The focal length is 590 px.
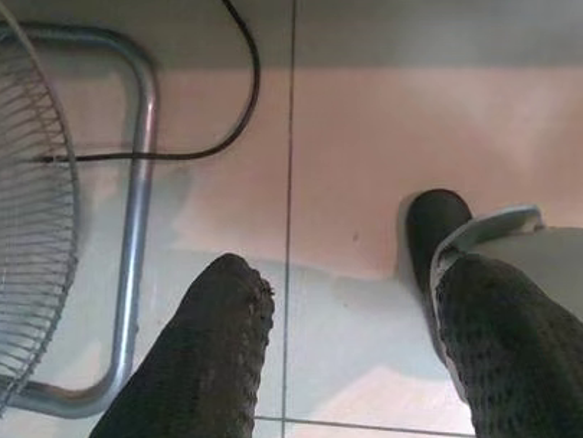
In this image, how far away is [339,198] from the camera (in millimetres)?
616

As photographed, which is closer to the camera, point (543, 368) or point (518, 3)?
point (543, 368)

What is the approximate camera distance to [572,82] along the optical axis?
584mm

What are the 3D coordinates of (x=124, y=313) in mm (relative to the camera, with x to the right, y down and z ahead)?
(-182, 104, 638)

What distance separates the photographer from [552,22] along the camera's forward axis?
58.7 cm

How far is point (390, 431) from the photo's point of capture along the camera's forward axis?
1.991 feet

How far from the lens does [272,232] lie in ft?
2.064

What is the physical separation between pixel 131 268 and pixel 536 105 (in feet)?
1.504

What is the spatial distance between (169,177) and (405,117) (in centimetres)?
26.4

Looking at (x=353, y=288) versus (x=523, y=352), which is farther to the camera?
(x=353, y=288)

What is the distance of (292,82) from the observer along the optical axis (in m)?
0.636

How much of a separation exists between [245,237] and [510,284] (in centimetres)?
55.7

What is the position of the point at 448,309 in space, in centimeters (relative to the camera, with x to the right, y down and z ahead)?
(2.6, 1.5, 9.6)

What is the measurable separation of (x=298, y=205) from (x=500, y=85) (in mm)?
242

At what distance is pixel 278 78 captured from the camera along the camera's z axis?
0.633 metres

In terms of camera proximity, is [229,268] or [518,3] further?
[518,3]

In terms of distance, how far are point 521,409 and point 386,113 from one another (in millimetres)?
574

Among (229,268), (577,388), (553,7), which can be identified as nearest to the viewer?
(577,388)

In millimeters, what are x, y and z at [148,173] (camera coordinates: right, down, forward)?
(-154, -48, 640)

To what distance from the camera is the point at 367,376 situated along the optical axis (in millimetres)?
612

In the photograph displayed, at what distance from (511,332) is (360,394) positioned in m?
0.569

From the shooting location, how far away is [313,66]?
0.632 meters

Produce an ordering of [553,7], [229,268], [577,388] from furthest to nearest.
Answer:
1. [553,7]
2. [229,268]
3. [577,388]
